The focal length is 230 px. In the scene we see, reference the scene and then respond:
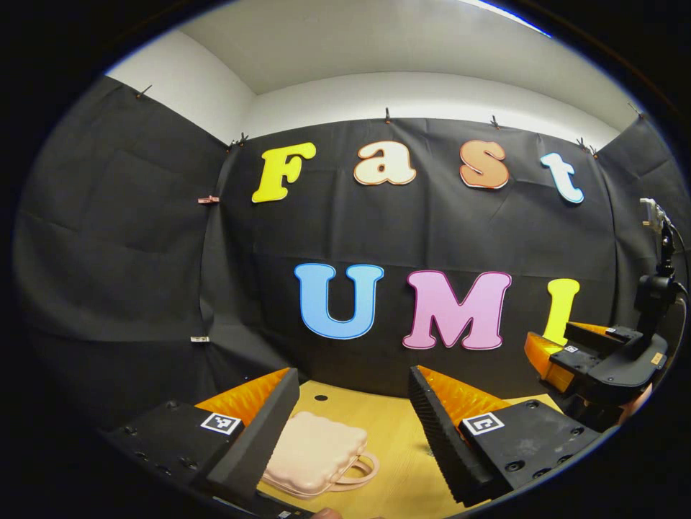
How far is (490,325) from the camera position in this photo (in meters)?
0.67

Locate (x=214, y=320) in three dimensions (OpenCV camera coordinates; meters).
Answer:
(-0.597, 0.308, 0.896)

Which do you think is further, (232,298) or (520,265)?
(232,298)

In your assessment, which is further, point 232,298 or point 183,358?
point 232,298

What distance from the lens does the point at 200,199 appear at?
936 mm

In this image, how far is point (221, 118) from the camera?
3.730ft

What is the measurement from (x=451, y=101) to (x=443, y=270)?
1052mm

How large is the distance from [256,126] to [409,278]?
4.596ft

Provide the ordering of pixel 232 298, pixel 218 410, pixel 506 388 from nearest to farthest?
pixel 218 410
pixel 506 388
pixel 232 298

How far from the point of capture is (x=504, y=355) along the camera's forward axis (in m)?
0.64

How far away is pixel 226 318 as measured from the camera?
0.93 metres

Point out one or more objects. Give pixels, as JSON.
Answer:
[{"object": "black cloth wall", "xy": [133, 287]}, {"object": "pink suitcase", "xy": [315, 453]}, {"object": "wooden table", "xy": [399, 447]}]

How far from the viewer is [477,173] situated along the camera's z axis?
742mm

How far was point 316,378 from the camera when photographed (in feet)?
3.07

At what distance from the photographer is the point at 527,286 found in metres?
0.63

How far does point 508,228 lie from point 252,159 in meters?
1.24

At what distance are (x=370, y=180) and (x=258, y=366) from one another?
3.432 ft

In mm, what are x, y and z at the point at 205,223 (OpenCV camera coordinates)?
(-678, -198, 959)
